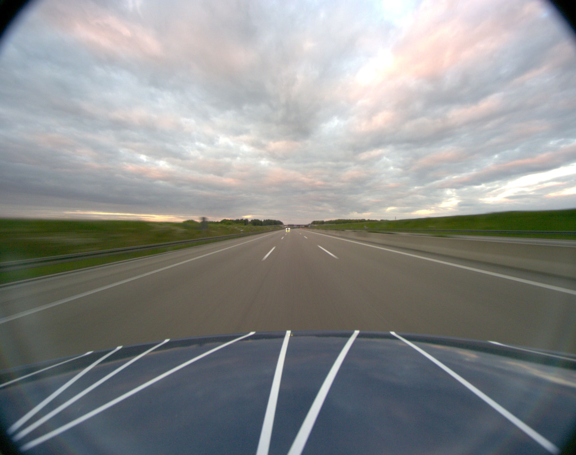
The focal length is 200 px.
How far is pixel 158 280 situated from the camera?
698 centimetres

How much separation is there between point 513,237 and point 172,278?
34110mm

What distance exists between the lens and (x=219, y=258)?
11.8 meters

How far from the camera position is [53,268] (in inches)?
289

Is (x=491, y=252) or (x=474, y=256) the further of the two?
(x=474, y=256)

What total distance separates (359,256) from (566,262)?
21.5 ft

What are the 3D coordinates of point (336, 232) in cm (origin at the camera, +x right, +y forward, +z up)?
(759, 3219, -49)

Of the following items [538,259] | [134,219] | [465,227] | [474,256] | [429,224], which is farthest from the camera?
[429,224]

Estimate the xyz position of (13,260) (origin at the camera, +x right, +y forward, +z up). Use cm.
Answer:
(-1219, 896, -135)

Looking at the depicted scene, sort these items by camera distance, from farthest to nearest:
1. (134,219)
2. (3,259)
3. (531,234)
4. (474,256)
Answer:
(531,234) → (134,219) → (3,259) → (474,256)

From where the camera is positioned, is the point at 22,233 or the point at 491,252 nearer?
the point at 491,252

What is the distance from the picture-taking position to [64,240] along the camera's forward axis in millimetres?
11638

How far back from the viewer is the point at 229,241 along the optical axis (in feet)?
85.0

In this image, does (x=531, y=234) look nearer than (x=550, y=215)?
Yes

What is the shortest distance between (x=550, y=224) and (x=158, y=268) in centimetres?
3921

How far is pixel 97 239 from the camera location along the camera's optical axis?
1392 cm

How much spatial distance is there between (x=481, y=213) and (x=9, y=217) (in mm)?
55683

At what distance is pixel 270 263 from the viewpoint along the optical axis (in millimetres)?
9277

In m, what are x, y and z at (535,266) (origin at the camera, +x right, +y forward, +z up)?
(7.10, 5.84, -1.05)

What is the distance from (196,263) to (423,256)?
1121cm

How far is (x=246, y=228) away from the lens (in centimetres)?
5677

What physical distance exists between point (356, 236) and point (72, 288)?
21555mm

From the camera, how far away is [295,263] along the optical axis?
30.6 ft
